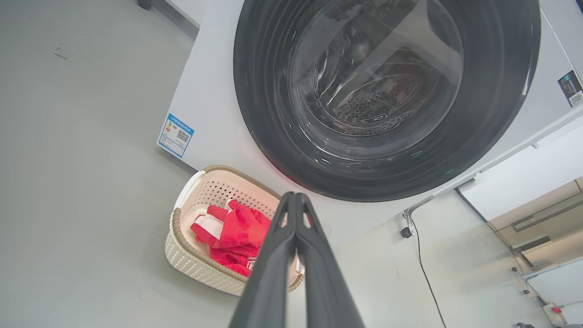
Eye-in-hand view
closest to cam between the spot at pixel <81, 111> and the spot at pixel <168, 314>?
The spot at pixel <168, 314>
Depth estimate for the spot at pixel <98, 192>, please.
About 42.7 centimetres
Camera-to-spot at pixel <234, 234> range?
About 42.5 centimetres
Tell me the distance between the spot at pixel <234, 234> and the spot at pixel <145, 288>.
About 17.8 centimetres
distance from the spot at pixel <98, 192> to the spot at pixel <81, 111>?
About 22.1 centimetres
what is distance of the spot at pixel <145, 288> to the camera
About 38.7 centimetres
